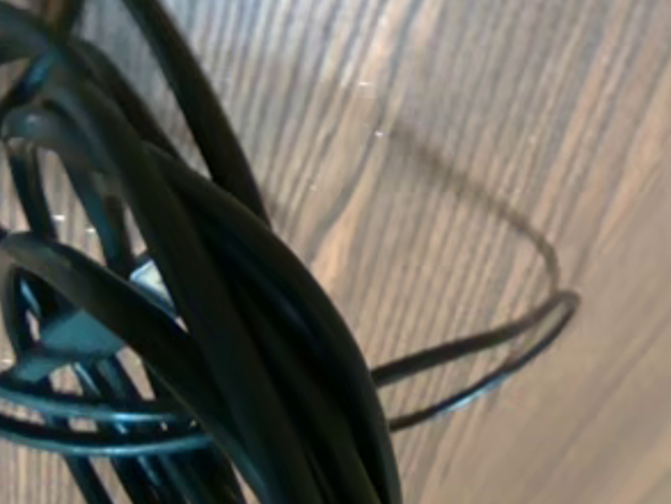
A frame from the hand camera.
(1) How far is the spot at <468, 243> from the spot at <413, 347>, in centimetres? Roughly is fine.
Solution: 6 cm.
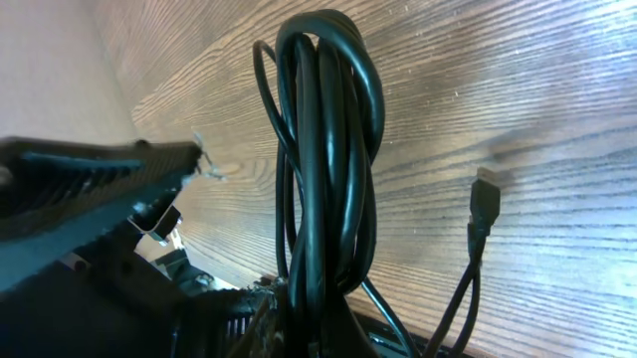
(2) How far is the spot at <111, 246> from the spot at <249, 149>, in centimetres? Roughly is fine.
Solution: 31 cm.
